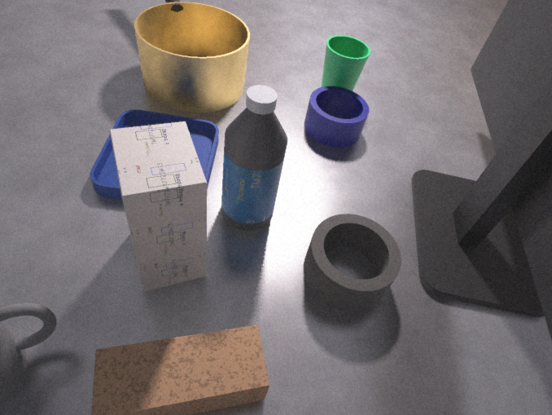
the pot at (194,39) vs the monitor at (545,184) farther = the pot
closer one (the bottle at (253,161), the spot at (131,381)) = the spot at (131,381)
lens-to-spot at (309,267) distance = 45 centimetres
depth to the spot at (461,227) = 53 centimetres
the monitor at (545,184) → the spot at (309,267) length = 26 centimetres
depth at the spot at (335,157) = 62 centimetres
